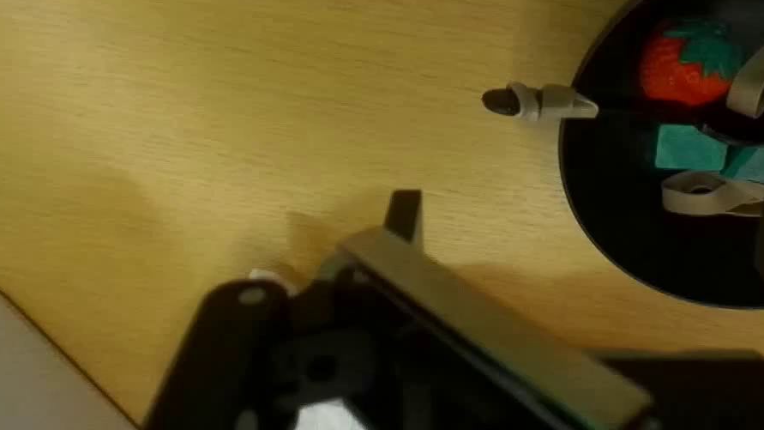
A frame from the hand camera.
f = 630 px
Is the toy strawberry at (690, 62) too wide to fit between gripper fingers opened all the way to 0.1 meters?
No
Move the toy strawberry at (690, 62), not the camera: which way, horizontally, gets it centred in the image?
Left
